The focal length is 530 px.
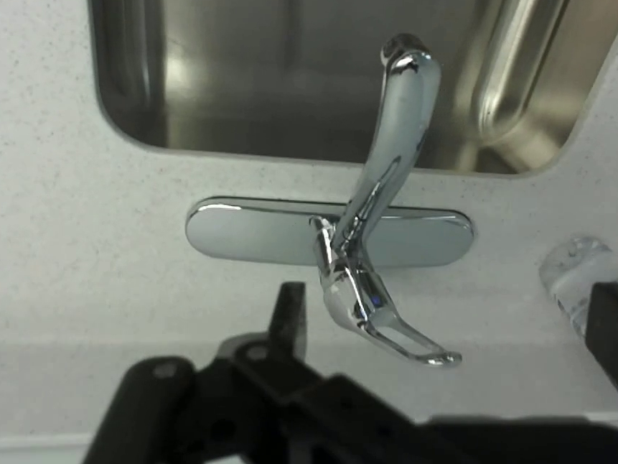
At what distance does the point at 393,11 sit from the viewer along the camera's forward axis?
51.5cm

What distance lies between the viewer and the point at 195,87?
1.731 feet

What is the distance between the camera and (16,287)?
1.513ft

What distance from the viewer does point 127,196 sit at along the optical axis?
42.1cm

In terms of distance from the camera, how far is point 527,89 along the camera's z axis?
52.5 centimetres

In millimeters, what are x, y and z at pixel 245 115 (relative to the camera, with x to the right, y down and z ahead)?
(-65, -120, 547)

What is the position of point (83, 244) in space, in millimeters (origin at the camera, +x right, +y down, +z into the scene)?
(-183, 10, 443)

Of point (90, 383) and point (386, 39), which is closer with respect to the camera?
point (90, 383)

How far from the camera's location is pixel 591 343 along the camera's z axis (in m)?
0.15

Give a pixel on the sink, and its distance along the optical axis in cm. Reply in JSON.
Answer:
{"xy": [261, 79], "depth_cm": 53.6}

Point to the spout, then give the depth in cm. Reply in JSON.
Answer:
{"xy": [399, 123], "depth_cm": 25.8}

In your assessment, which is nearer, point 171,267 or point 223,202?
point 223,202

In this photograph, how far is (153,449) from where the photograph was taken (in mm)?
89

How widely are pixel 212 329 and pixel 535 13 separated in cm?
43.5

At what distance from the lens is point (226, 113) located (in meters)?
0.54

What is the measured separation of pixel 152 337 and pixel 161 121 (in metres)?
0.20

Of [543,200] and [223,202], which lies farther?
[543,200]

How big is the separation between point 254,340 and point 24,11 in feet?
1.04

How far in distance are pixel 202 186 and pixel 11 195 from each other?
0.14 meters
